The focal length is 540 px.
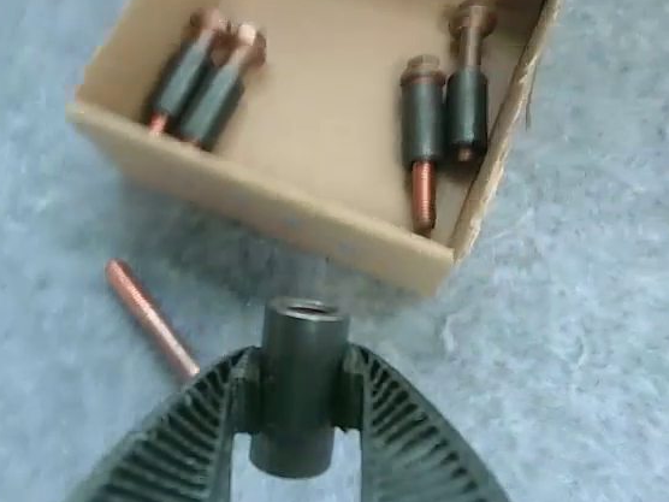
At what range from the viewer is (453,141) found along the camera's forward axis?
230 millimetres

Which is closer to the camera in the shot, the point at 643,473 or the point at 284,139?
the point at 643,473

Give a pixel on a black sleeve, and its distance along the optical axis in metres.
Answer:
(296, 384), 0.115 metres

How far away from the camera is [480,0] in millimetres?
268

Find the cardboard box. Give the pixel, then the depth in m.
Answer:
(291,214), 0.199 m

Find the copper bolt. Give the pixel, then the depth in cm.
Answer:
[149,318], 22.3 cm

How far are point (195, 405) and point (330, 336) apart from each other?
31 mm

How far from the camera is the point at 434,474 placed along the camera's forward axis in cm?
8.5

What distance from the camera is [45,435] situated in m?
0.216

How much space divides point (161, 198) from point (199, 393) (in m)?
0.159

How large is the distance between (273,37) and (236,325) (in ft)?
0.466

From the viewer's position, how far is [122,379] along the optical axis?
22.2 centimetres

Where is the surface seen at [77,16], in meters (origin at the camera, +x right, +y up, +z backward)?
(-0.132, 0.120, -0.279)

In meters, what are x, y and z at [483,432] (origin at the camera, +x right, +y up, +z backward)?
(0.057, -0.070, -0.209)

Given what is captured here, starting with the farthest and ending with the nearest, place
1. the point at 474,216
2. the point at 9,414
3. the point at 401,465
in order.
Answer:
the point at 9,414 > the point at 474,216 > the point at 401,465

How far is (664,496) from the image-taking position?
0.654ft

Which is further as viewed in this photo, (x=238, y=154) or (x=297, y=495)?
(x=238, y=154)

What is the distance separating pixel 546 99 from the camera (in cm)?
25.3

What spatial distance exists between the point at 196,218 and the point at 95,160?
5.8 centimetres

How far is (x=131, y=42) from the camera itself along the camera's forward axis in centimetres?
22.5
